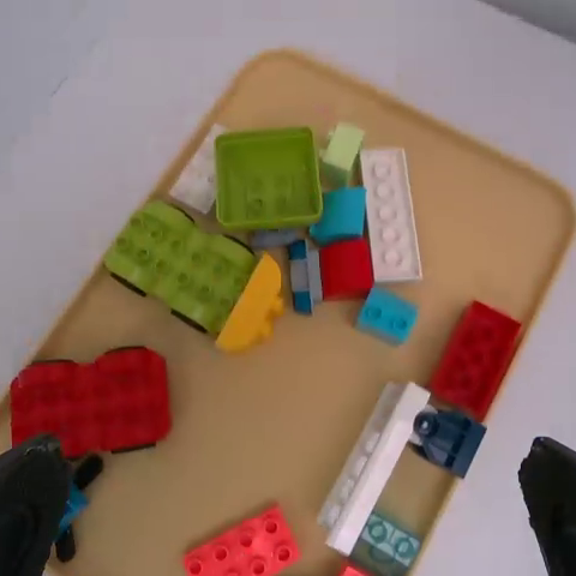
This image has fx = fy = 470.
Which direction would be a mistaken instruction for sliding from the yellow curved block at <261, 303> over to the glossy red block at <479, 351> in this image, right or left?
Answer: left
With y growing downward, would a filter keeping objects whose y is greater than the y of the green block at <269, 185> keep the glossy red block at <479, 351>?
Answer: yes
To get the green block at <269, 185> sliding toward the glossy red block at <479, 351>, which side of it do I hit, left or right, camera view?
Answer: left
